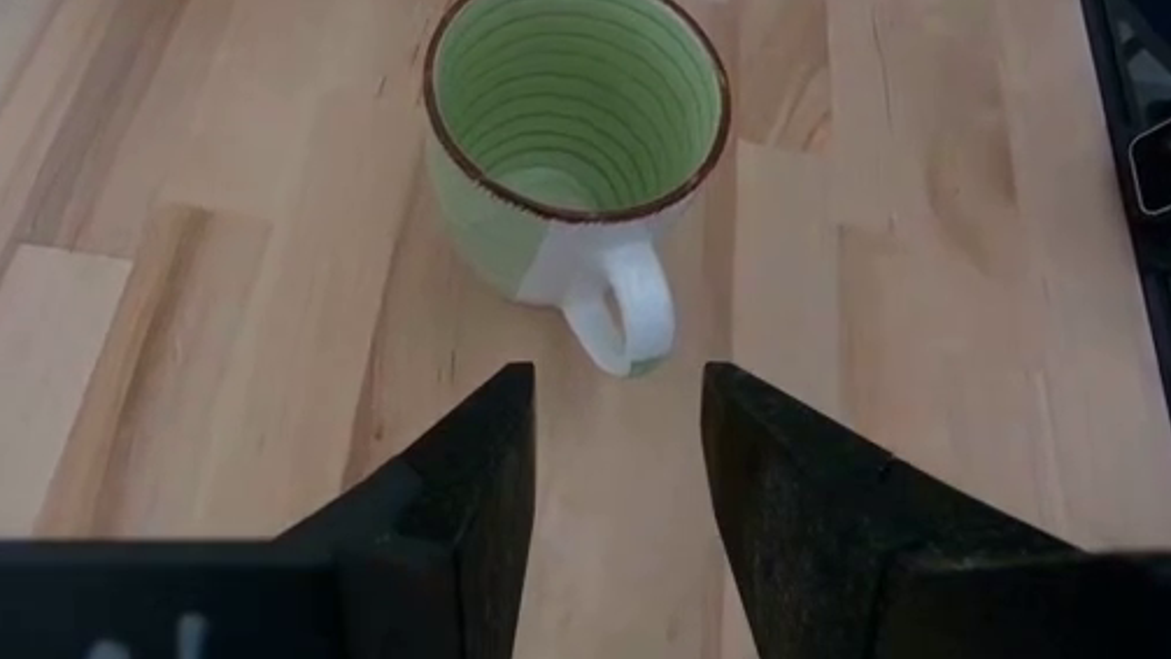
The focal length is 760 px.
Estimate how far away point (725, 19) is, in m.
0.37
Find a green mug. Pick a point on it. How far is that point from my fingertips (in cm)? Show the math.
Where the fingertips would meet: pixel (631, 405), depth ≈ 11.0 cm
Green mug: pixel (573, 91), depth ≈ 25.9 cm
Ahead = object depth - fingertip depth = 25.9 - 11.0 = 14.9 cm
Right of the fingertips ≈ -0.6 cm
Down from the fingertips ≈ -8.2 cm
Straight-line distance = sqrt(ahead^2 + right^2 + down^2) = sqrt(14.9^2 + (-0.6)^2 + (-8.2)^2) = 17.0 cm
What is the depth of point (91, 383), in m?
0.26
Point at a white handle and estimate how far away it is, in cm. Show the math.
Position in the image: (627, 345)
Edge pixels: (599, 262), (651, 367)
Size in pixels = sqrt((651 - 599)^2 + (367 - 262)^2) = 117 px
Physical size ≈ 3.4 cm
Distance = focal length * physical size / size in pixels = 760 * 3.4 / 117 = 22.1 cm
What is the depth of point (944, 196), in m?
0.35
